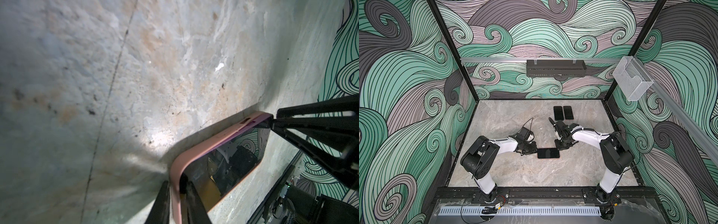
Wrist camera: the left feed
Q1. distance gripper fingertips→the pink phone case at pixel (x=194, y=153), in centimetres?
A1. 2.8 centimetres

